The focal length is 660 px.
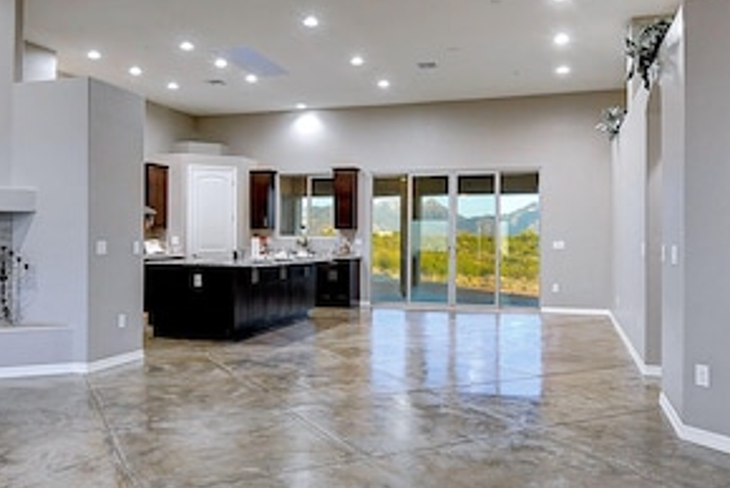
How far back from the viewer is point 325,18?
23.7ft

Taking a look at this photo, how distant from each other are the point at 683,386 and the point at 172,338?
19.5ft

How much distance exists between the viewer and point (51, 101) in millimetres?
6085

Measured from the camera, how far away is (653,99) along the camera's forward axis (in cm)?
616

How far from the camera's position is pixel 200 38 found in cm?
797

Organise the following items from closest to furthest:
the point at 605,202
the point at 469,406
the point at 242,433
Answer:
the point at 242,433, the point at 469,406, the point at 605,202

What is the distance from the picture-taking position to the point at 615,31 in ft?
25.3

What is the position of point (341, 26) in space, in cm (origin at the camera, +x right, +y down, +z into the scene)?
(-28, -250, 748)

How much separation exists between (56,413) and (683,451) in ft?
13.8

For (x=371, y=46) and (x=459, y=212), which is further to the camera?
(x=459, y=212)

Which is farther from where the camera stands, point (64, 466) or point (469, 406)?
point (469, 406)

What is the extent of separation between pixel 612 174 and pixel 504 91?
220 cm

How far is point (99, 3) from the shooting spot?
22.2ft

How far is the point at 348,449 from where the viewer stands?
13.1 feet

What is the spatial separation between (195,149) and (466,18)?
21.2 ft

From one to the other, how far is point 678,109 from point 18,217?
580 cm

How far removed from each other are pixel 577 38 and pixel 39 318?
675 centimetres

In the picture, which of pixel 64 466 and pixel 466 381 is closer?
pixel 64 466

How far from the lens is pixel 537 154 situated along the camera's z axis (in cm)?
1111

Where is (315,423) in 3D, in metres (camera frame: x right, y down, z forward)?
(-0.34, 1.23, 4.50)

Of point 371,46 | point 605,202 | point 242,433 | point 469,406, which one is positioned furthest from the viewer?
point 605,202

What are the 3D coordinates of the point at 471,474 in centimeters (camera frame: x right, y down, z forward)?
(58, 126, 360)

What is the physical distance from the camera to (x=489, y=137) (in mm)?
11372
